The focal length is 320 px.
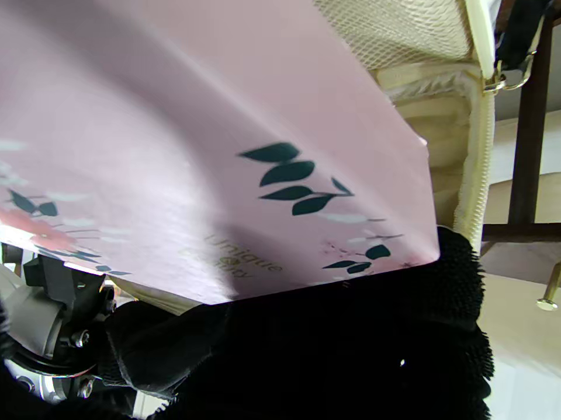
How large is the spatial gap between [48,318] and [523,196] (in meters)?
0.30

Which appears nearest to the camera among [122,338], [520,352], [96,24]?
[96,24]

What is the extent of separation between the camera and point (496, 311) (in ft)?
1.16

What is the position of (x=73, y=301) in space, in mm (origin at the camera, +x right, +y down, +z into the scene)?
(-117, 52, 175)

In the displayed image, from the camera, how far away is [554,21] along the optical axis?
215 millimetres

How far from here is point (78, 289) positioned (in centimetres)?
17.4

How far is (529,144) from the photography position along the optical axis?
212 millimetres

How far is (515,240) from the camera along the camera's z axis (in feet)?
0.67

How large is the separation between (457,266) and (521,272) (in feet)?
0.55

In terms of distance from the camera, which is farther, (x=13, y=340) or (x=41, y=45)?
(x=13, y=340)

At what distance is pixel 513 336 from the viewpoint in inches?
13.31

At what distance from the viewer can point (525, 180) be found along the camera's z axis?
0.702ft

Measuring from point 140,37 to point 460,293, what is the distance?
9.8cm

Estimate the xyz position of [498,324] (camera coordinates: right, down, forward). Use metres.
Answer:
(0.239, 0.125, 0.349)

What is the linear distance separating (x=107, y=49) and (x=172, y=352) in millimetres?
134

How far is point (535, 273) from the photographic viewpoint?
0.693 feet

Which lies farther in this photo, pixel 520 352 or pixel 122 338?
pixel 520 352

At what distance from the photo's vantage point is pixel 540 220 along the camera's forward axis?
33.9 cm

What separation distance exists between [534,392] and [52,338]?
42.4cm

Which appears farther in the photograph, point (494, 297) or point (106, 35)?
point (494, 297)

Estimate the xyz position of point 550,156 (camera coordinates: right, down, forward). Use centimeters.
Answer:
(29.6, -5.8, 35.7)

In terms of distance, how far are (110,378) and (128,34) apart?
0.21m

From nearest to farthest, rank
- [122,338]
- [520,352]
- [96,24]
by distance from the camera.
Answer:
1. [96,24]
2. [122,338]
3. [520,352]
